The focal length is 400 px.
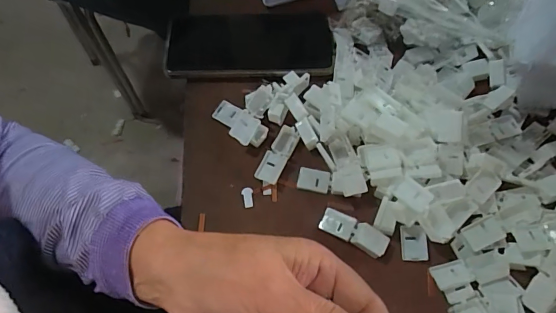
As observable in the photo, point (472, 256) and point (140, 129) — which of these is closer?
point (472, 256)

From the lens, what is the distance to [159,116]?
126.7 cm

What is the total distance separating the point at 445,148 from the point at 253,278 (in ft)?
0.671

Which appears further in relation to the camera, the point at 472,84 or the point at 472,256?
the point at 472,84

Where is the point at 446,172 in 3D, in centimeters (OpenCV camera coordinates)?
(14.1, 1.3, 33.4)

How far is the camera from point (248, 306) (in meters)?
0.213

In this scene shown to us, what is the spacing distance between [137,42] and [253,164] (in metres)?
1.146

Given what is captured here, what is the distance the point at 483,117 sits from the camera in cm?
35.0

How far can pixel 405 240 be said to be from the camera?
12.67 inches

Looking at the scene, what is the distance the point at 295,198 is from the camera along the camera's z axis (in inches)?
13.45

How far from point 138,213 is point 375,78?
0.237m

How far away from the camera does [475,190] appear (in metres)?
0.318

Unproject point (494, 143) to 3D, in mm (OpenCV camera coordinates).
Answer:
(187, -11, 345)

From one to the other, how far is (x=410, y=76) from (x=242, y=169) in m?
0.171

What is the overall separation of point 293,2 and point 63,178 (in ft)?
0.950

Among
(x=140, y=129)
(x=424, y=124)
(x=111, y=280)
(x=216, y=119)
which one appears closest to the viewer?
(x=111, y=280)

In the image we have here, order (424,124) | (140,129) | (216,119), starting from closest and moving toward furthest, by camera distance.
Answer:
(424,124)
(216,119)
(140,129)

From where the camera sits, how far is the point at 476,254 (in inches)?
12.24

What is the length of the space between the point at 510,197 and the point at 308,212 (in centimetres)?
16.5

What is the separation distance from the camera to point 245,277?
21.6cm

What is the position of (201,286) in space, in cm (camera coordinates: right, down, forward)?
(-4.2, 7.2, 22.1)

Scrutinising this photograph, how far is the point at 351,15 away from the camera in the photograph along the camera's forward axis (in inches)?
15.90

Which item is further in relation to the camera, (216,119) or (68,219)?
(216,119)
